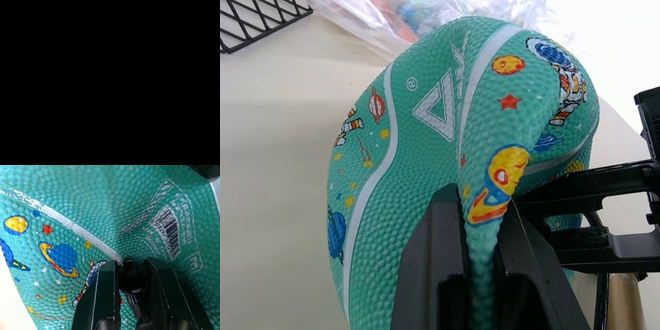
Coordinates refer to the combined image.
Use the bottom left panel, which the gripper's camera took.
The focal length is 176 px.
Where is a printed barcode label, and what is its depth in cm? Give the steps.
Position in the image: (166, 232)
Edges: (158, 212), (181, 250)
Span in the image = √((181 − 158)² + (250 − 212)²) = 44 px
True span ≈ 2.1 cm
Distance from the camera = focal length × true span ÷ span in the image = 176 × 2.1 ÷ 44 = 8.4 cm
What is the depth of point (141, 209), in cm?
8.5
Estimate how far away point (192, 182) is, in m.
0.067
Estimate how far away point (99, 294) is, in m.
0.069
